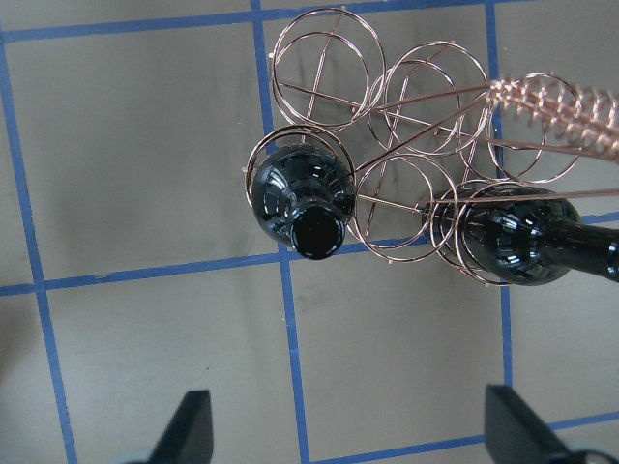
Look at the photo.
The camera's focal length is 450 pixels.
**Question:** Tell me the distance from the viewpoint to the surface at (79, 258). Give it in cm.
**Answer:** about 44.5 cm

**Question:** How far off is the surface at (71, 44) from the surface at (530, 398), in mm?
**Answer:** about 610 mm

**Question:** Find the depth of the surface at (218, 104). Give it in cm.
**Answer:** about 43.8 cm

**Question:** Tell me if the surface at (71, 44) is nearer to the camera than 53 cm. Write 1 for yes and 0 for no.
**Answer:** 1

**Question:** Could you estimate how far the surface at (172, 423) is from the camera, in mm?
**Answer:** about 122 mm

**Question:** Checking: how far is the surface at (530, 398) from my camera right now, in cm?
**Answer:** about 51.2 cm

